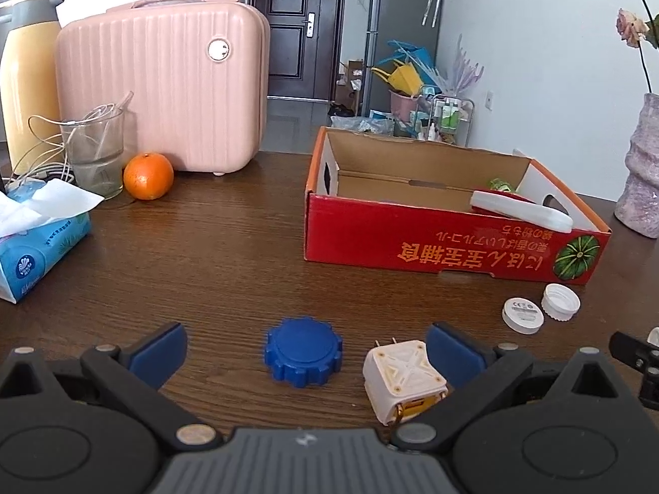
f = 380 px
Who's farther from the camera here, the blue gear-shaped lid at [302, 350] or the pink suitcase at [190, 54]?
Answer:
the pink suitcase
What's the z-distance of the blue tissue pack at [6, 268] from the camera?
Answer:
0.243m
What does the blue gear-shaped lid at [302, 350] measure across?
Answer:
0.051m
